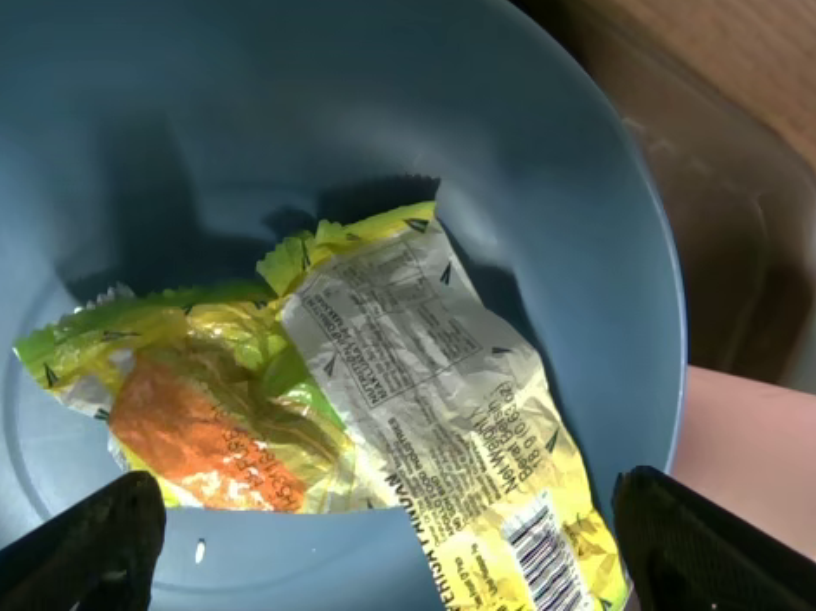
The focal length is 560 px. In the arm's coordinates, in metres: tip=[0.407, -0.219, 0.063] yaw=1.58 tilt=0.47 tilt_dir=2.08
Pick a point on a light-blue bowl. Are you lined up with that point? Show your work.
Light-blue bowl: at (96, 135)
Going straight down, the gripper lands at: (337, 435)
Offset right in the image ≈ -0.040 m
Offset up in the image ≈ 0.061 m
Image right, in the arm's axes = (cos(yaw), sin(yaw)) = (cos(1.58), sin(1.58)) = (-0.009, 1.000)
Image up, in the arm's axes = (-sin(yaw), cos(yaw)) = (-1.000, -0.009)
Move = offset right × image right + offset up × image up = -0.040 × (-0.009, 1.000) + 0.061 × (-1.000, -0.009) = (-0.061, -0.041) m
Target = tip + move = (0.407, -0.219) + (-0.061, -0.041) = (0.346, -0.260) m
Distance to move = √((-0.061)² + (-0.041)²) = 0.073 m
Lined up (within 0.02 m)? 0.073 ≥ 0.02, so no
